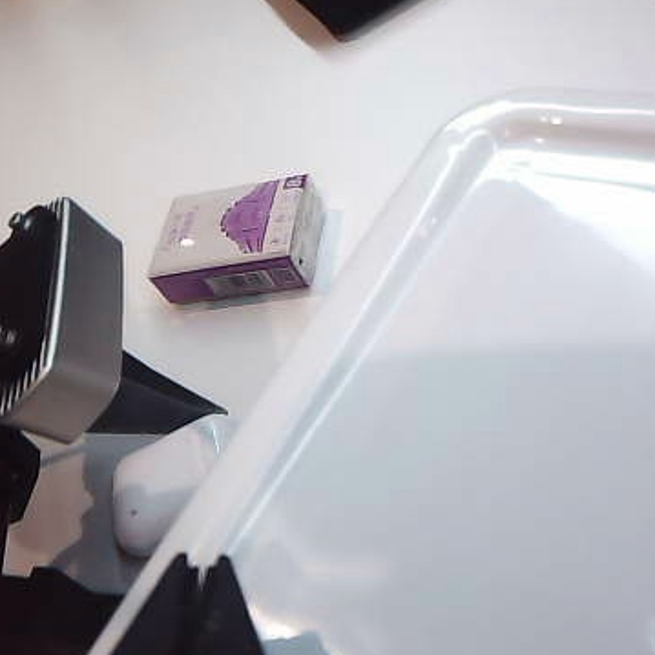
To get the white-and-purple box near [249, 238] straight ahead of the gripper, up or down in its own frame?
Down.
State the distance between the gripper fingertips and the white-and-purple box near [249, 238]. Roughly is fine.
Roughly 29 cm.
